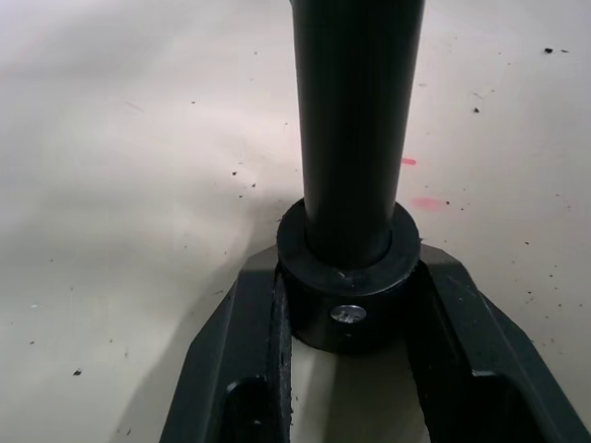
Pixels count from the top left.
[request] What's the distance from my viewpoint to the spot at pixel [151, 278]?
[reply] 4.2 in
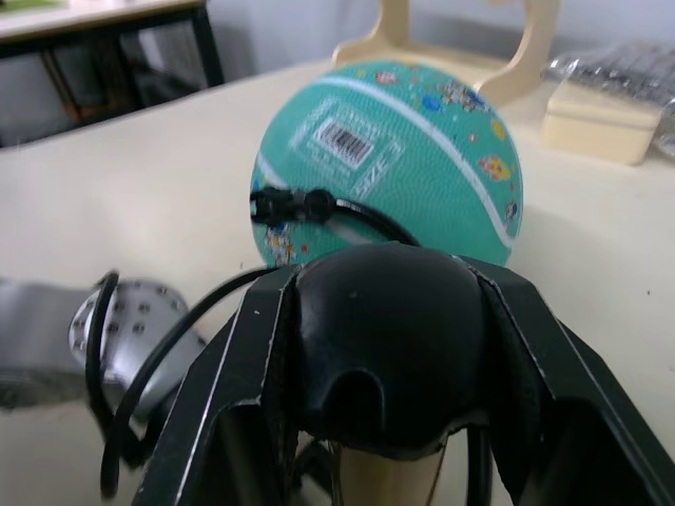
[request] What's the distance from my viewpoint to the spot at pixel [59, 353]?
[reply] 8.1 in
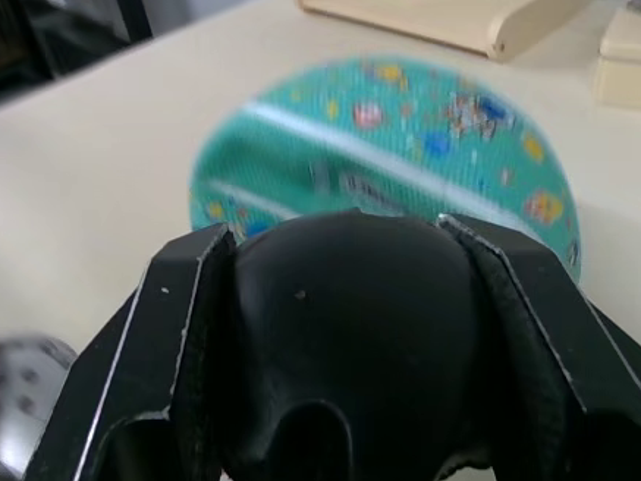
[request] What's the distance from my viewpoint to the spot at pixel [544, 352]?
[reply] 2.5 in
